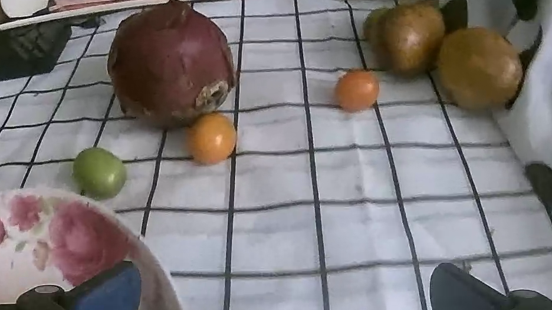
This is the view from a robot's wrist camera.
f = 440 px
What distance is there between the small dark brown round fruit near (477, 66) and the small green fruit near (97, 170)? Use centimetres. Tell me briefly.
Approximately 23.9 centimeters.
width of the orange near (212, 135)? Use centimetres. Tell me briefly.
I'd put it at 2.9 centimeters.
